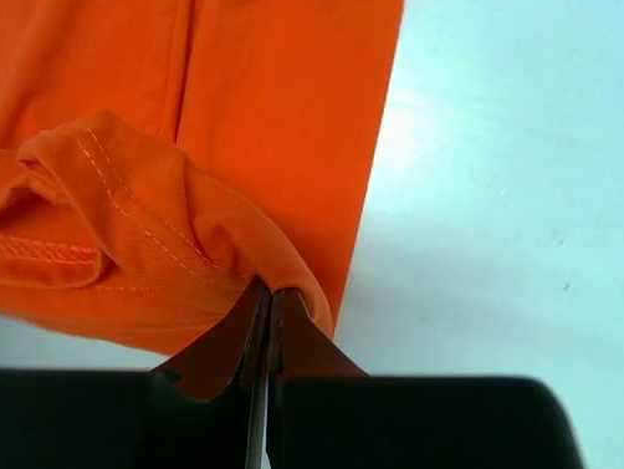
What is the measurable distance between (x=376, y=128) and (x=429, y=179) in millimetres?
38

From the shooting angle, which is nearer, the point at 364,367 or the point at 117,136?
the point at 117,136

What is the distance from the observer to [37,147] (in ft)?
0.447

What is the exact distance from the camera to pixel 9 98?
0.783ft

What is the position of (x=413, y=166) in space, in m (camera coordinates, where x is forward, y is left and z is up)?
(0.250, -0.052, 0.035)

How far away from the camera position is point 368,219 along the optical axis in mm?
253

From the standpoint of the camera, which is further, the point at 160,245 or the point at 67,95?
the point at 67,95

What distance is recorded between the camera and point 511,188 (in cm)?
25.1

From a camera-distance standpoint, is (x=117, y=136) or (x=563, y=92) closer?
(x=117, y=136)

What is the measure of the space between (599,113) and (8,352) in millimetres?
338

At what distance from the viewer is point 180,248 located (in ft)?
0.468

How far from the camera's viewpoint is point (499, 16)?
24.3cm

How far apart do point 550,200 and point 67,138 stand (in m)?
0.224

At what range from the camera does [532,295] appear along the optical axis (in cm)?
25.7

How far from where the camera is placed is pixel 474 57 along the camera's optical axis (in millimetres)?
245

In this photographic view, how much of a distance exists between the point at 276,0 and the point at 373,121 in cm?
7.6

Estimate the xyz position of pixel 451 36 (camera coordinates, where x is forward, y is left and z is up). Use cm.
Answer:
(24.4, -7.0, 9.9)

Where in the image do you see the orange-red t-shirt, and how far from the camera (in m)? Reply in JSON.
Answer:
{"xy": [271, 54], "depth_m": 0.241}
